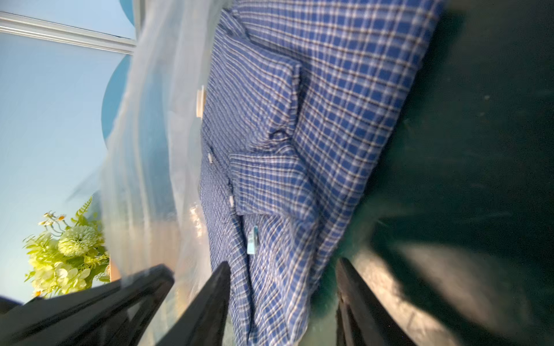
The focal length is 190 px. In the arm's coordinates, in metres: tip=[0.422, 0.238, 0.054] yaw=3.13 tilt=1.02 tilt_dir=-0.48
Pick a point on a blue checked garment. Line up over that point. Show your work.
Blue checked garment: pixel (316, 65)
Where the gripper would land: (303, 266)
Error right in the picture ≈ 0.001 m
Error up in the picture ≈ 0.099 m
Picture right, in the arm's axes = (cos(yaw), sin(yaw)) = (cos(3.13), sin(3.13)) = (-1.000, 0.012)
Picture up, in the arm's axes = (-sin(yaw), cos(yaw)) = (-0.012, -1.000)
Move = error right × picture right + error up × picture up = 0.001 × (-1.000, 0.012) + 0.099 × (-0.012, -1.000) = (-0.002, -0.099) m
New position = tip + move = (0.422, 0.238) + (-0.002, -0.099) = (0.420, 0.139) m
Length of the move = √((-0.002)² + (-0.099)²) = 0.099 m
Lined up before the move (within 0.02 m)? 0.099 ≥ 0.02, so no
